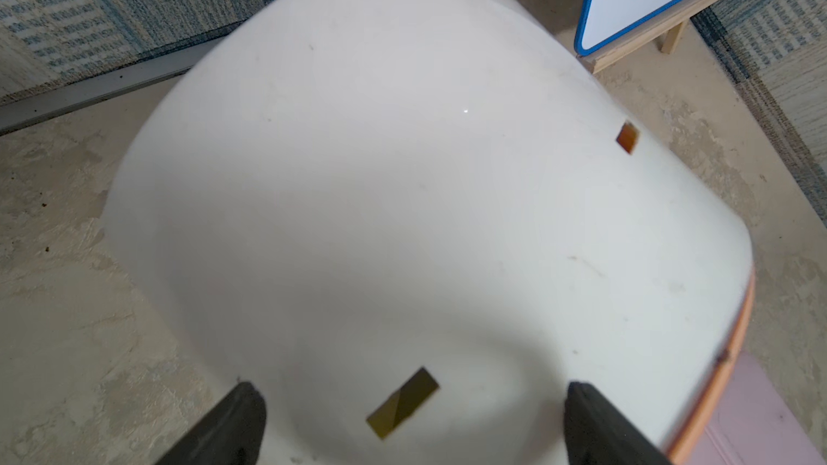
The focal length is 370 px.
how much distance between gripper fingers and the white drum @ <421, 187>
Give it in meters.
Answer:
~0.054m
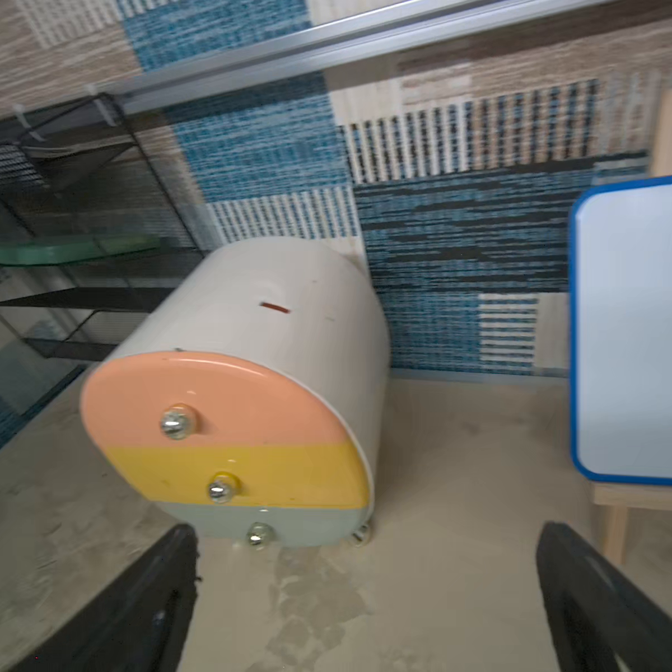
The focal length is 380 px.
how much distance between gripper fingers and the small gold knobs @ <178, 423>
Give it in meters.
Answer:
~0.214m
